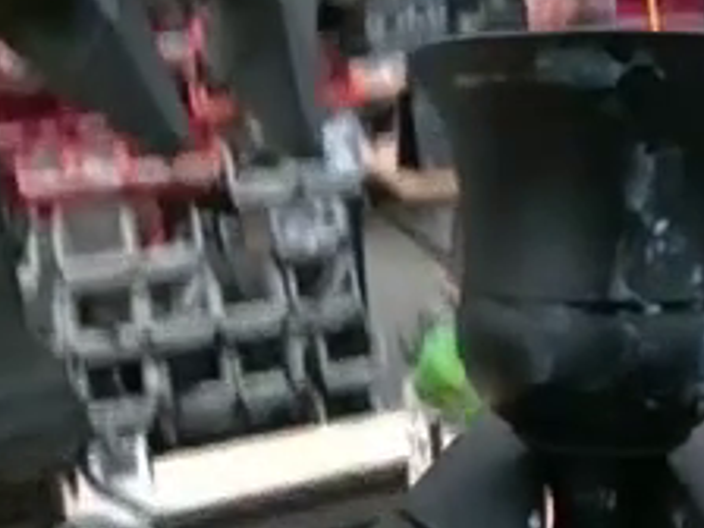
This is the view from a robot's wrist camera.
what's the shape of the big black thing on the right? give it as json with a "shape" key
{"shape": "flared cup, narrowing towards the bottom"}
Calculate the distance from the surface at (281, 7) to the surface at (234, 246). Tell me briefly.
231.4 cm or so.
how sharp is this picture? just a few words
very blurry, low detail
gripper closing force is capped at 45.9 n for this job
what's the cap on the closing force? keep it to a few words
45.9 n
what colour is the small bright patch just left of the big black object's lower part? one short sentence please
it's bright green.
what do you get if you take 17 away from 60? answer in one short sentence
60 minus 17 is 43.
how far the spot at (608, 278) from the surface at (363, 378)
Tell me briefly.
approx 256.3 cm
